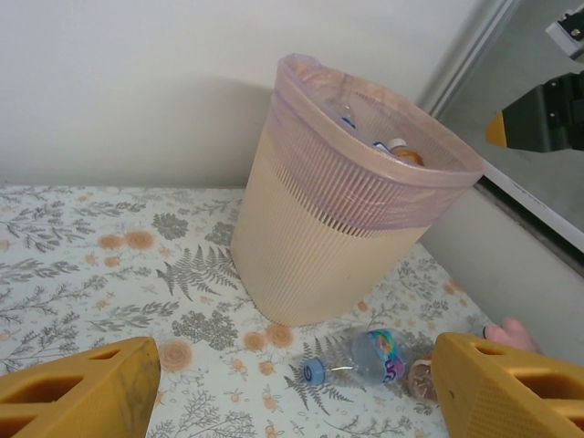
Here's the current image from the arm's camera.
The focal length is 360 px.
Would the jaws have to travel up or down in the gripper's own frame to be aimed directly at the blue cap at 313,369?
Move the gripper down.

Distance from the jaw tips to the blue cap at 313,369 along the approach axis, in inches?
I'd say 9.9 in.

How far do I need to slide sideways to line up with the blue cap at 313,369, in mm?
Just about 27 mm to the right.

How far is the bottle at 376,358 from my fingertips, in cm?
Estimated at 43.2 cm.

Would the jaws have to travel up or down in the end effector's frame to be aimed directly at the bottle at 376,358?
The gripper should go down.

